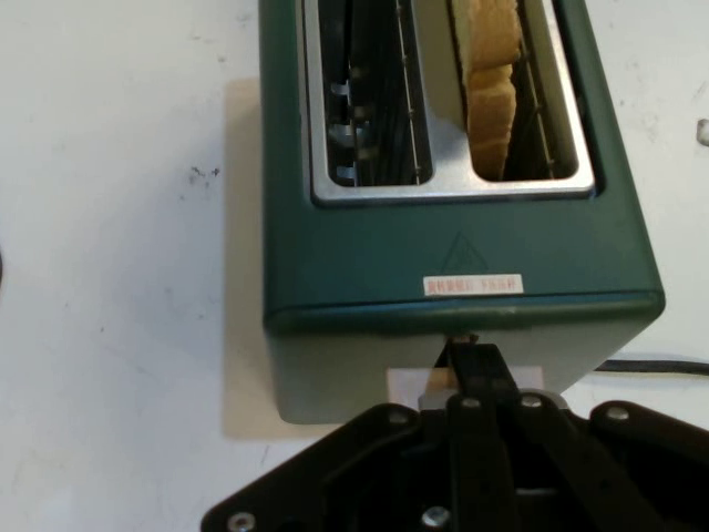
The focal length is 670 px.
Operator: I'd like to know which is nearer the camera: the spot at <79, 232> or the spot at <441, 106>.
Robot: spot at <441, 106>
Operator: Which is at a greater distance from the camera, the spot at <432, 316> or the spot at <91, 391>?
Robot: spot at <91, 391>
Operator: If I'm looking through this camera, how far away is the spot at <390, 160>? Answer in cm. Digits only.
Robot: 30
Operator: Let me know the depth of the spot at <205, 211>. Answer in cm. Digits only.
Robot: 40
Operator: Distance of the spot at <337, 31> from the lens? Answer in cm. Digits only.
Robot: 33
